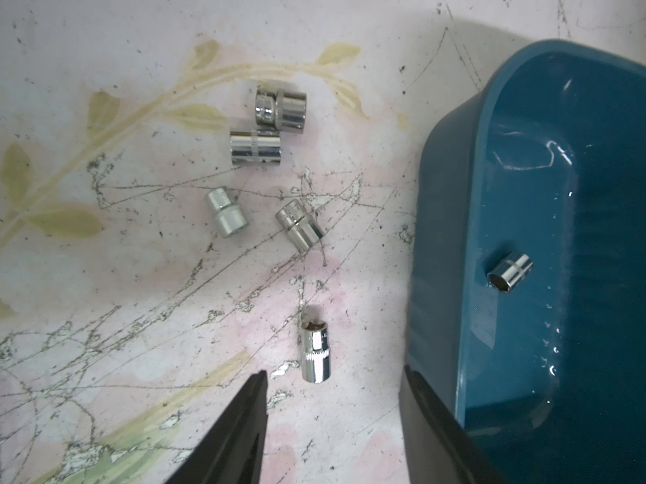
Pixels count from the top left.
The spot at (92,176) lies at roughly 5.5 in from the camera.
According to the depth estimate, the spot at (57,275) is 5.5 in from the camera.
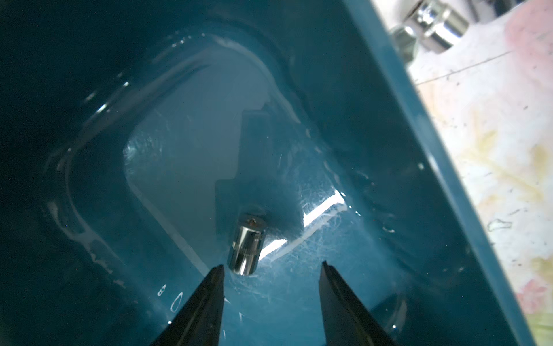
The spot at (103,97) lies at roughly 3.8 in from the camera.
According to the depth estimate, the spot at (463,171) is 5.0 in from the camera.
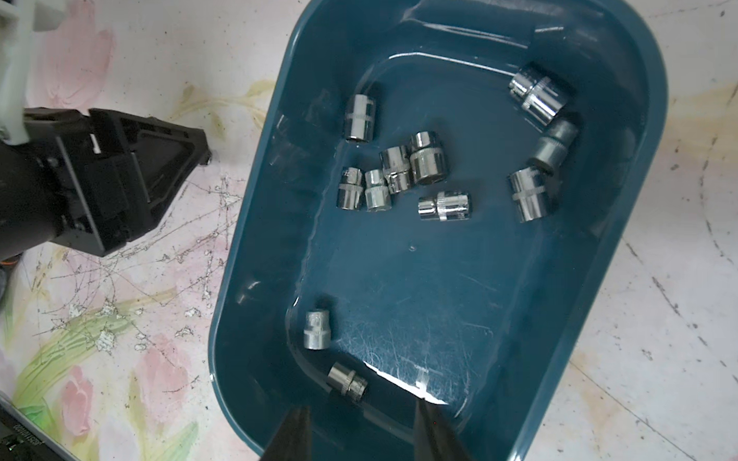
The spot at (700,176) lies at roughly 7.0 in from the camera.
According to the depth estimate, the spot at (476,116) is 8.3 in from the camera.
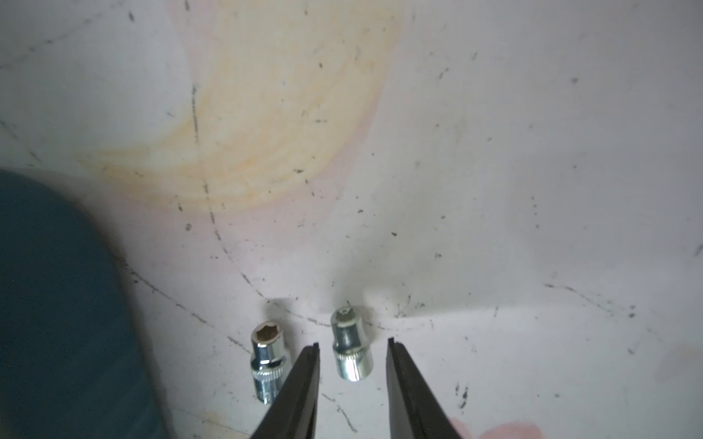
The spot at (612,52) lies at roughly 3.0 in from the camera.
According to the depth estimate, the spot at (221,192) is 3.9 in from the camera.
